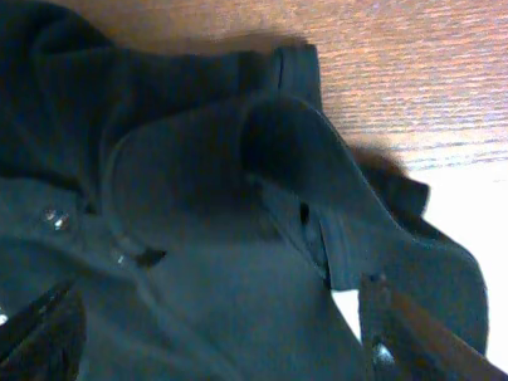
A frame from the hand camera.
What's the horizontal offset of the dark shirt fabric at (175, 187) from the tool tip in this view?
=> That's 13 mm left.
